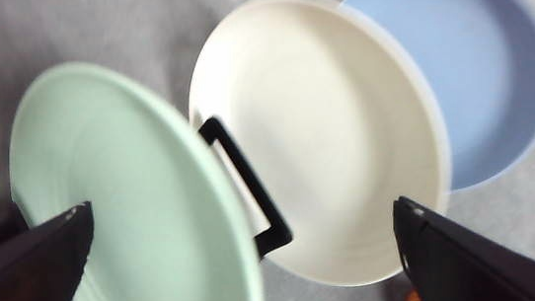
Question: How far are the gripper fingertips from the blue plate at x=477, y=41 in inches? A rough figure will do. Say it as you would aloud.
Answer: Thirteen inches.

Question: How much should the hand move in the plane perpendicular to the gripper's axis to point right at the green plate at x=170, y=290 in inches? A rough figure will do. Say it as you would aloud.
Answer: Left two inches, down four inches.

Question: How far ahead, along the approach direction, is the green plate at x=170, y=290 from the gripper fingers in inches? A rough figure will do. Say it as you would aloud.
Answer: Three inches.

